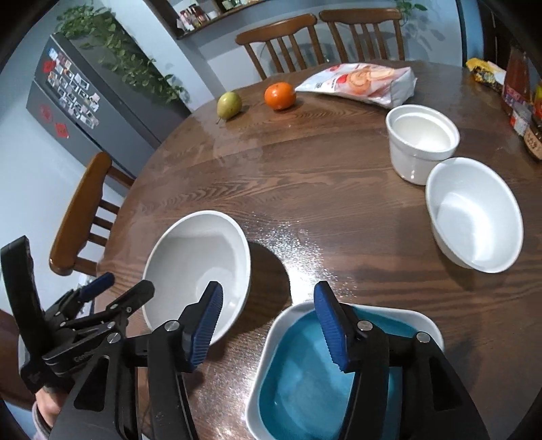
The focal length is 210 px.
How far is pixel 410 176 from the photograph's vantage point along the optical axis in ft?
0.60

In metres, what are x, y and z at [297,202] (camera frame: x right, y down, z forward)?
(0.033, -0.034, 0.243)

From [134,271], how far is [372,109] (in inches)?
19.46

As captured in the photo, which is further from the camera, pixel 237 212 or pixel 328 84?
pixel 328 84

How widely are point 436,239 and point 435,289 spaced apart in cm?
4.7

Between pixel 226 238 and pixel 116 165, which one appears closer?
pixel 226 238

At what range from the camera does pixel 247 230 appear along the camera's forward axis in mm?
253

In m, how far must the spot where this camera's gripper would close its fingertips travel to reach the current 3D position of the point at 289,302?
0.07

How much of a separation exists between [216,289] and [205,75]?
1.46 meters

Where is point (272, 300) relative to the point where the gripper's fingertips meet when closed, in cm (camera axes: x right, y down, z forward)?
(0.2, 3.2, 7.1)

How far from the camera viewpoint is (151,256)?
0.22 metres

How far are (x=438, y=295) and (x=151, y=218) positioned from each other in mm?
451

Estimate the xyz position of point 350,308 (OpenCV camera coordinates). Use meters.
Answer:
(0.039, 0.037, 0.092)

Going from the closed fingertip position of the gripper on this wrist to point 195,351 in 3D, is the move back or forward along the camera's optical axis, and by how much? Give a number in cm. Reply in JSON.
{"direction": "back", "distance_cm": 5.8}

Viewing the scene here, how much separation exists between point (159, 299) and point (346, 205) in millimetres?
236

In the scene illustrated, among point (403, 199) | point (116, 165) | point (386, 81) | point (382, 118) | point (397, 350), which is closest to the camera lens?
point (397, 350)

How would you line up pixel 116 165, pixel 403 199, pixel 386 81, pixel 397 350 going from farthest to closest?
pixel 116 165, pixel 386 81, pixel 403 199, pixel 397 350

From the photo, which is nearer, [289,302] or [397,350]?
[397,350]

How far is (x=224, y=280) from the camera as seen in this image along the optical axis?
0.754 feet

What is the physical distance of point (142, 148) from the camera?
1.04m

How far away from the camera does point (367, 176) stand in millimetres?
222

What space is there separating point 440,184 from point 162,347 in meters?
0.24

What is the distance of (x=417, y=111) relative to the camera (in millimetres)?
167

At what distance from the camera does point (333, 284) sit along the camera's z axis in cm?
18.5

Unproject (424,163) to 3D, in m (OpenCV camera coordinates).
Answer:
(0.151, -0.066, 0.153)

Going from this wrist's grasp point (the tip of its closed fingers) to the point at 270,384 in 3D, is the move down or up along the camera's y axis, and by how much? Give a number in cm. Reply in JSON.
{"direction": "down", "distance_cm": 8.8}

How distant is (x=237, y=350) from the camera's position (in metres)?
0.19
